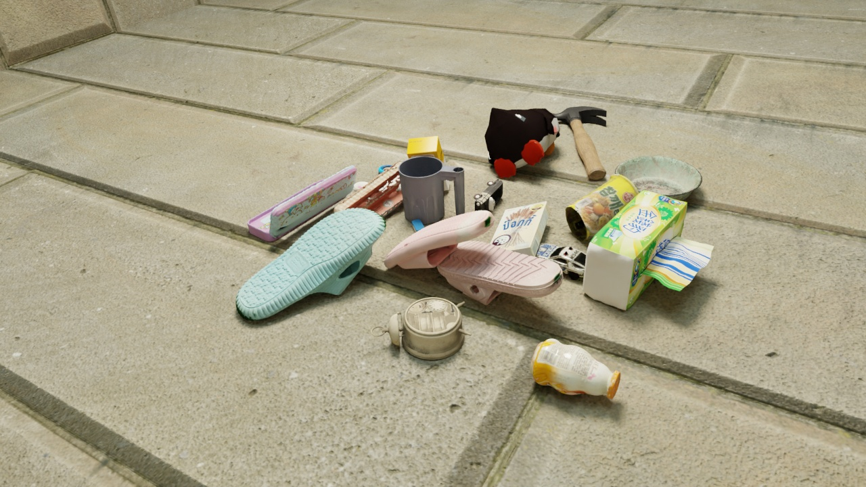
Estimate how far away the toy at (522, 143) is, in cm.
131.4
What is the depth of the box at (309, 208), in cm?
120.0
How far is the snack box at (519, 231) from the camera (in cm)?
107.8
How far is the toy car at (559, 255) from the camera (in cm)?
101.8
